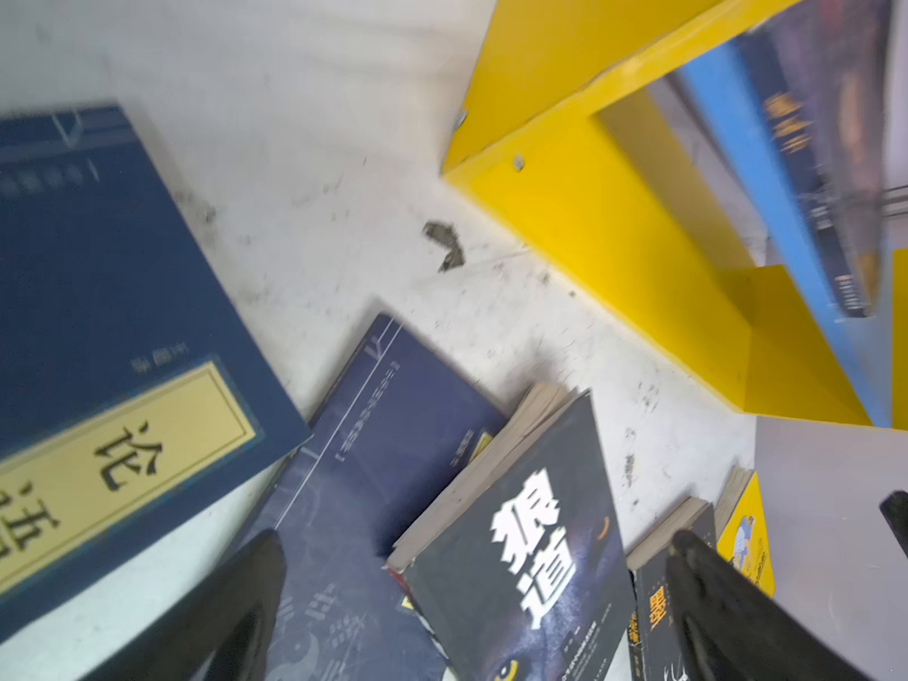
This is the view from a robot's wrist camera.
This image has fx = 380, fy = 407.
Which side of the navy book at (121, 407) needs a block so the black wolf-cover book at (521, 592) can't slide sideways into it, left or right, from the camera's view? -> right
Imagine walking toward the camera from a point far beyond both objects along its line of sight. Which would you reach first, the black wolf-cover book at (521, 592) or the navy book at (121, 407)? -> the black wolf-cover book
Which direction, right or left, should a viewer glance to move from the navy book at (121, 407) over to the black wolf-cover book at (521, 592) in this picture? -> right
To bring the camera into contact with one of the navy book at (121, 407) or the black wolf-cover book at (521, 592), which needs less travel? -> the navy book
